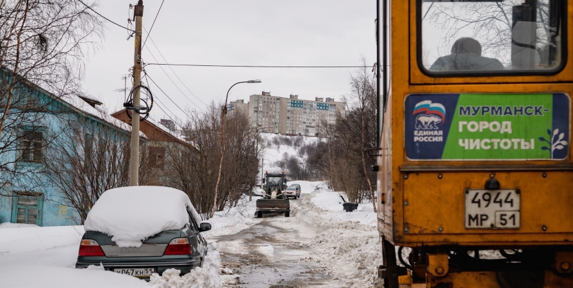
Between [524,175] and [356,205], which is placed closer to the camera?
[524,175]

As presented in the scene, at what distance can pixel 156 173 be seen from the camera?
24766 millimetres

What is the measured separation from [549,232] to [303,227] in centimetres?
2210

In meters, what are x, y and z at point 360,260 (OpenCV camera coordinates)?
(1.53, 2.42, 10.97)

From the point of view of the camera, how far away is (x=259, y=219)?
3166 cm

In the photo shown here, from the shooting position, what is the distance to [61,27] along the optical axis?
1042cm

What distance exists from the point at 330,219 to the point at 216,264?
48.2 feet

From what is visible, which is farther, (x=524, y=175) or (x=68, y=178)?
(x=68, y=178)

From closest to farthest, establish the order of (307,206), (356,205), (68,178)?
(68,178) → (356,205) → (307,206)

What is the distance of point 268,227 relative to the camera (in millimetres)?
25031

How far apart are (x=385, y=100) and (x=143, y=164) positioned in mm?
20025

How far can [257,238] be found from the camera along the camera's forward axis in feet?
62.6

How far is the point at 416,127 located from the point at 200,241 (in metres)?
5.92

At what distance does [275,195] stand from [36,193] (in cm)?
2543

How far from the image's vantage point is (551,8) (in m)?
3.93

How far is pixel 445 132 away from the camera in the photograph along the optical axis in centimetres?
386

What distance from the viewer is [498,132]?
3834 mm

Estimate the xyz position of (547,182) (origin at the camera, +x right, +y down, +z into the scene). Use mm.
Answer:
(1848, 270, 3762)

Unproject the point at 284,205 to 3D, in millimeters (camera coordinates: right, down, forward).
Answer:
(-145, 4008, 34375)

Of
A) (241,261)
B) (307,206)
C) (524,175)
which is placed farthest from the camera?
(307,206)

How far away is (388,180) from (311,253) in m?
10.5

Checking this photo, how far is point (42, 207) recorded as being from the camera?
1156 inches

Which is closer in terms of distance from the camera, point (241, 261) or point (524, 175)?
point (524, 175)
